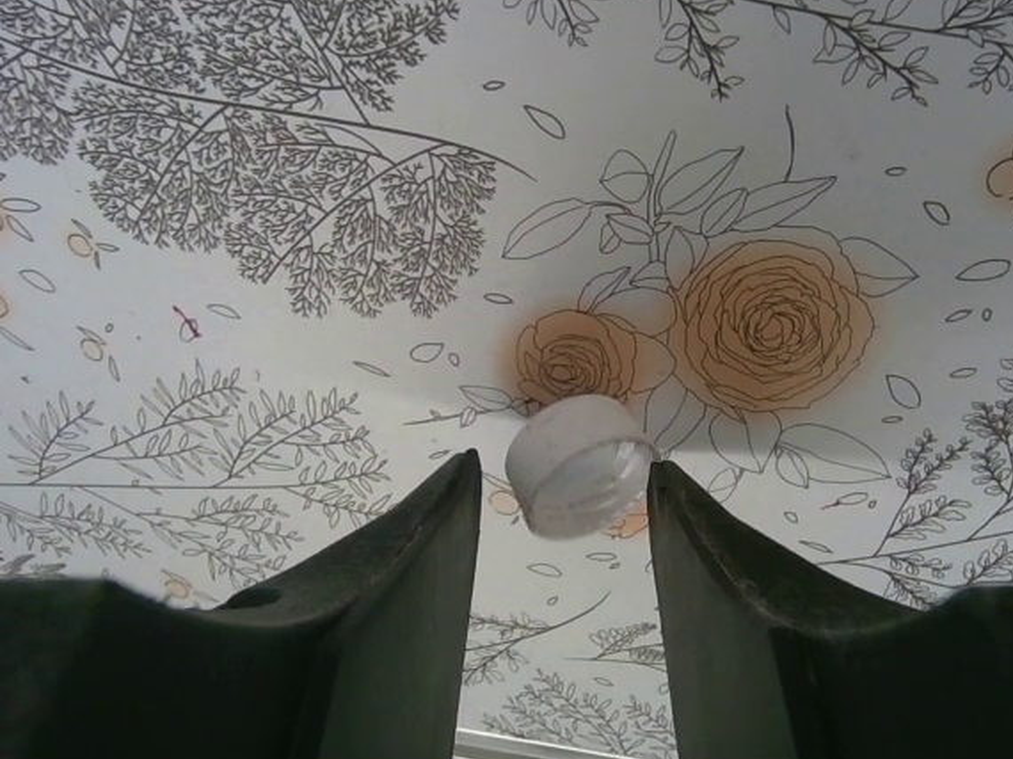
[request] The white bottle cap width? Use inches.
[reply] 1
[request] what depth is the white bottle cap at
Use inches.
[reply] 6
